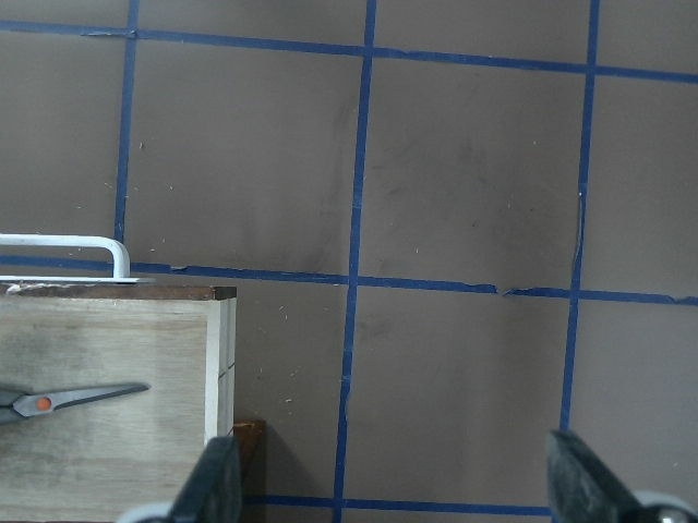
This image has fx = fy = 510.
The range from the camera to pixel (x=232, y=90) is 52.1 cm.
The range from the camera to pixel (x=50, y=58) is 51.3 cm.
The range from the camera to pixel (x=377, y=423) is 53.9 cm.
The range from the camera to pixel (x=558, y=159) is 53.5 cm.
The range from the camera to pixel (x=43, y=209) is 51.9 cm.
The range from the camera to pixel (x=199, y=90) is 52.0 cm.
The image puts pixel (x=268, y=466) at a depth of 53.7 cm.
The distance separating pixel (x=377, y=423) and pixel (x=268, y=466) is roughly 12.4 cm.
